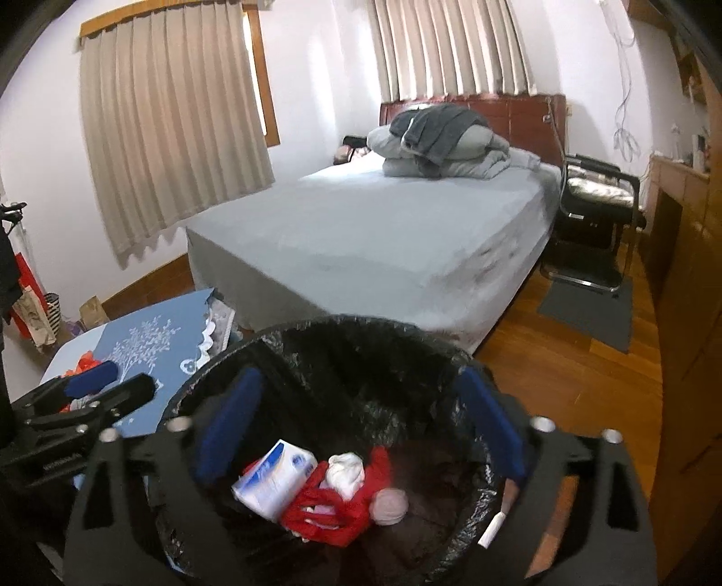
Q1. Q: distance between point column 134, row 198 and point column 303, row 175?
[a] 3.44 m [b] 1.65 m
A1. [b] 1.65 m

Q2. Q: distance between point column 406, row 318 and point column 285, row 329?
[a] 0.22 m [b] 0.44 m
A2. [a] 0.22 m

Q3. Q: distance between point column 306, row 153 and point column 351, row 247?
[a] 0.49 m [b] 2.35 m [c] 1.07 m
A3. [b] 2.35 m

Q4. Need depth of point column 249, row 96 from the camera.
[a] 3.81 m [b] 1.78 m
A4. [b] 1.78 m

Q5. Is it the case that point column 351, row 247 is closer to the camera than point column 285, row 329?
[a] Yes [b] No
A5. [b] No

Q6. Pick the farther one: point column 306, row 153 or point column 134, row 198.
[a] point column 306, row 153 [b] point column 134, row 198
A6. [a] point column 306, row 153

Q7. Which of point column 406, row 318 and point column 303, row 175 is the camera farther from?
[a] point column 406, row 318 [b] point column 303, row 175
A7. [b] point column 303, row 175

